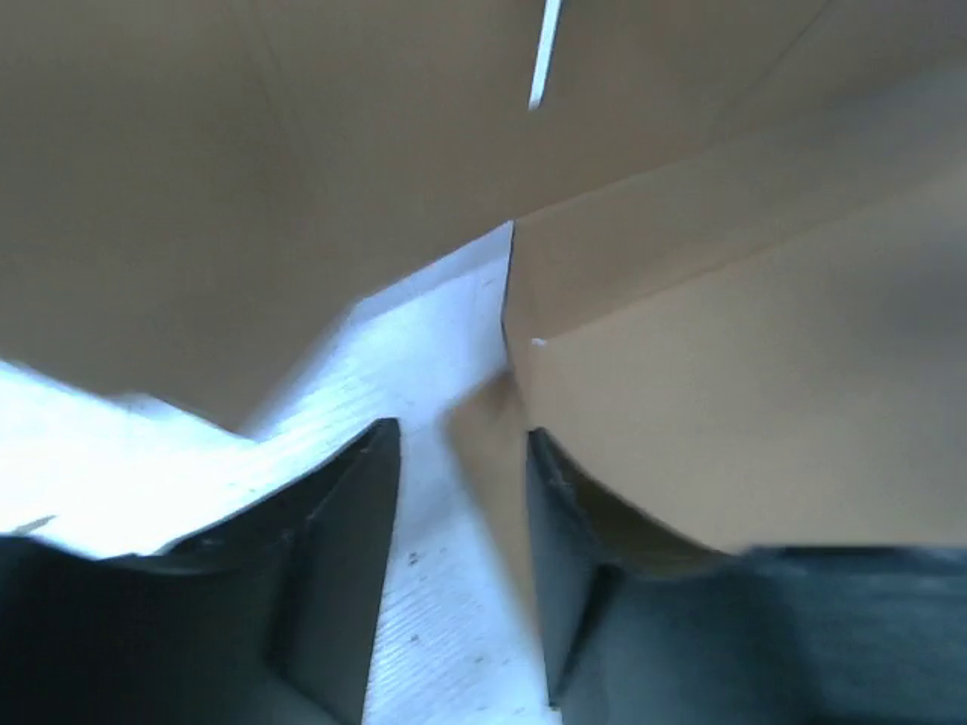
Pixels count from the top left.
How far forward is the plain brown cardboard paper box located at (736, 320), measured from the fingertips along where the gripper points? 0.104 m.
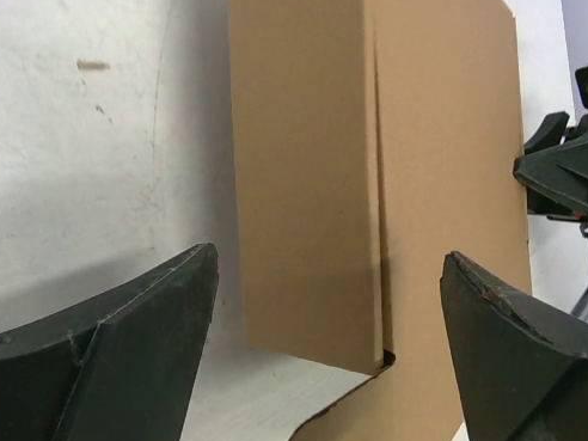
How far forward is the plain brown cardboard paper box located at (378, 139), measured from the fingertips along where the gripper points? 0.034 m.
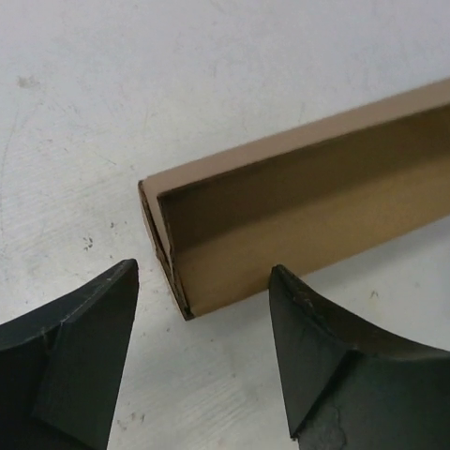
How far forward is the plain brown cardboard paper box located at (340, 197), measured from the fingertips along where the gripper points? 0.061 m.
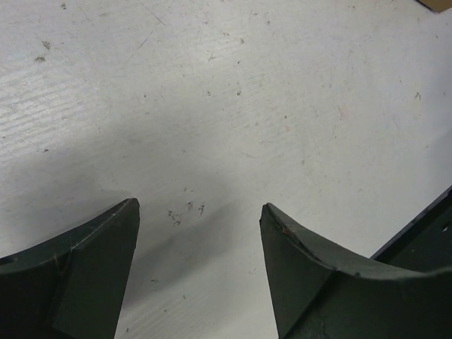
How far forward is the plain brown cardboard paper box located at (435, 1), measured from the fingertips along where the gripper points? 0.196 m.
